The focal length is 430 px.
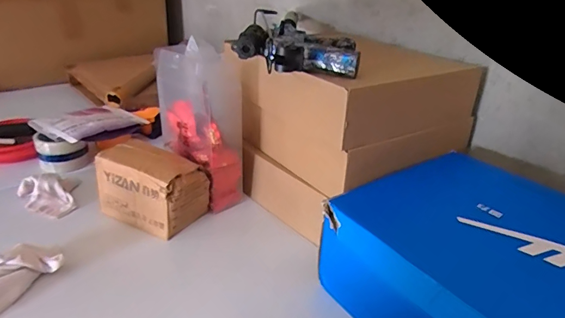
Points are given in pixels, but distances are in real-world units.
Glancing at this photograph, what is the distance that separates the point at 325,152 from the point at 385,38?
337mm

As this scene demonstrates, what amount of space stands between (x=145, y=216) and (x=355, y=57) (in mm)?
373

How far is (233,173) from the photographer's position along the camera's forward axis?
68.5 centimetres

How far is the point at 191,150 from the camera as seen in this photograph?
68.2cm

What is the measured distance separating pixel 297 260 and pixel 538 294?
0.297 metres

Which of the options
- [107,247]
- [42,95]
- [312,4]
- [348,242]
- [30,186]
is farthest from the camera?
[42,95]

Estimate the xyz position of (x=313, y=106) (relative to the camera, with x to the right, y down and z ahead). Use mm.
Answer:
(40, -68, 557)

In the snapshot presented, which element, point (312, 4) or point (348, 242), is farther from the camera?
point (312, 4)

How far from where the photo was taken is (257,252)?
607mm

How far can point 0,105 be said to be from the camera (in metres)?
1.142

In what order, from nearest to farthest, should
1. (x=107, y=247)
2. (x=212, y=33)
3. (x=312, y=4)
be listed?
(x=107, y=247)
(x=312, y=4)
(x=212, y=33)

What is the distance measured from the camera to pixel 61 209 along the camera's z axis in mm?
690

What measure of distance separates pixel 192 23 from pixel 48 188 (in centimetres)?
89.9

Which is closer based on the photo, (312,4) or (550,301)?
(550,301)

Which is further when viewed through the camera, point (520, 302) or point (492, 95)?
point (492, 95)

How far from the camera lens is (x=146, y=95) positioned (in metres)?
1.041

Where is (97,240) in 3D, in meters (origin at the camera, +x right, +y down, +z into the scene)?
(-0.270, 0.119, 0.631)

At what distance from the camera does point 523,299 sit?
0.392 m

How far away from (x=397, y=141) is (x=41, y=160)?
634mm

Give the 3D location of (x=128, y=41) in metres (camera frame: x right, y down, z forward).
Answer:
(-0.515, -0.395, 1.444)

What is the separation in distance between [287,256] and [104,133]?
1.484ft

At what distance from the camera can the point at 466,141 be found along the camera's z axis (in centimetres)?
69.2

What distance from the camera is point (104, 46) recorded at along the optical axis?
139.2 centimetres
